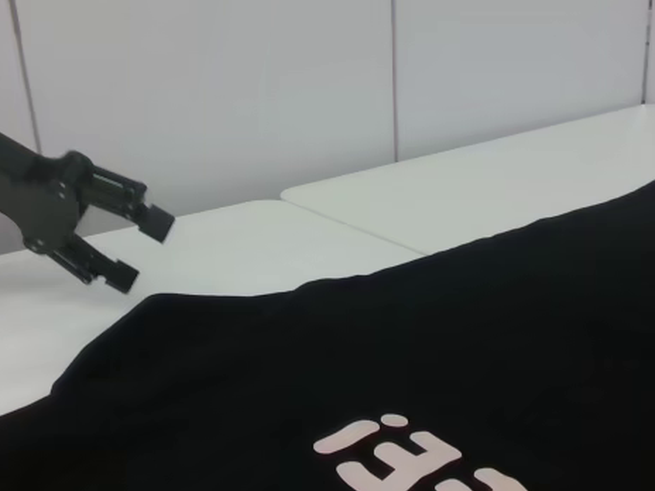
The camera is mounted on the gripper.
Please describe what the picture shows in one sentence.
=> The picture shows a dark gripper at the left above a white surface, on which a black cloth with pale printed markings is spread in front of a pale panelled wall.
what is distance of the point at (235,225) to the camera
Report lengths in m. Roughly is fine. Leave out the unit.
=> 0.79
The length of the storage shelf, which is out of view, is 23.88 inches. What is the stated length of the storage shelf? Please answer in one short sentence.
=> The stated length of the storage shelf is 23.88 inches.
Range to the point at (51,208), in m? Roughly is fine. Leave out the unit.
=> 0.56
Which of the two, the point at (627,217) or the pale wall seen at (211,35), is further from the camera?
=> pale wall seen at (211,35)
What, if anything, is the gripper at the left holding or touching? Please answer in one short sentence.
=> The gripper does not appear to be holding anything.
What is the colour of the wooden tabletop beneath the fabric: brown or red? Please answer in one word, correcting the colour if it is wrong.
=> White.
